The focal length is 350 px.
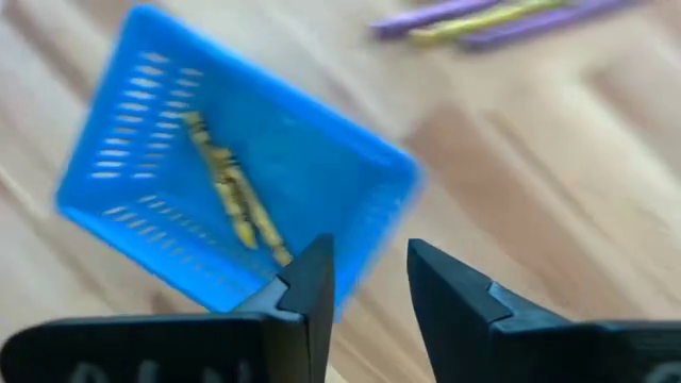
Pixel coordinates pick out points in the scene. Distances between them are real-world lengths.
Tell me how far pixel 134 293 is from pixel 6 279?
10.7 cm

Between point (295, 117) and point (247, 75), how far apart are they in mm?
56

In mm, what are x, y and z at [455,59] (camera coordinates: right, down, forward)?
(61, -74, 191)

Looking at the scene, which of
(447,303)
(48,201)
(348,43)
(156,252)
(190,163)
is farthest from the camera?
(48,201)

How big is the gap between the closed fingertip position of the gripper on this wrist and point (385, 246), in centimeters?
10.3

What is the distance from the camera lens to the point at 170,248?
7.32 inches

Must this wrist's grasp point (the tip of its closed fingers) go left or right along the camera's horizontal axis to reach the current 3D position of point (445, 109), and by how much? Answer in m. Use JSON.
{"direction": "right", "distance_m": 0.045}

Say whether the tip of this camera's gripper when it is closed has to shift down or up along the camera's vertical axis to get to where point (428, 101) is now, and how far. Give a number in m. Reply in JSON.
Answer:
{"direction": "up", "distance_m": 0.070}

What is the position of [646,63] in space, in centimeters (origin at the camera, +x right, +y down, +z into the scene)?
(15.6, -6.7, 17.7)

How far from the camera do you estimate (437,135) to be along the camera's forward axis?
7.79 inches

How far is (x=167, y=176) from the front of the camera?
0.730ft

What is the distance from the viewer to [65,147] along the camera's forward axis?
23.5 cm

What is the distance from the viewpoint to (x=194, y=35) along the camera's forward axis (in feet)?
0.501

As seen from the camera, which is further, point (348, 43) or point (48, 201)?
point (48, 201)

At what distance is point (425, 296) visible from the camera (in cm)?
8.8

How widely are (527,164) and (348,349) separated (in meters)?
0.157

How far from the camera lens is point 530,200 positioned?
195 millimetres

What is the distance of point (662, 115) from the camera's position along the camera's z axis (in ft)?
0.588

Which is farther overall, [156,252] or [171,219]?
[171,219]

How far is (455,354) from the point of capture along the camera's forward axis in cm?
7.2

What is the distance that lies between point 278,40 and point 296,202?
0.097m

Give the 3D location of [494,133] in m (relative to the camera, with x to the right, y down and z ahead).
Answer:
(0.083, -0.033, 0.193)

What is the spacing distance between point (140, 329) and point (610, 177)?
22.6cm

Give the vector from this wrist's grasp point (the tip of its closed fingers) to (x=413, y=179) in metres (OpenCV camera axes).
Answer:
(0.018, -0.024, 0.037)

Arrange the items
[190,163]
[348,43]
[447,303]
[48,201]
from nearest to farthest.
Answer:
[447,303] → [348,43] → [190,163] → [48,201]

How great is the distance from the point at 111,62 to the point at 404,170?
14.5cm

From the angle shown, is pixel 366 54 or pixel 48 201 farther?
pixel 48 201
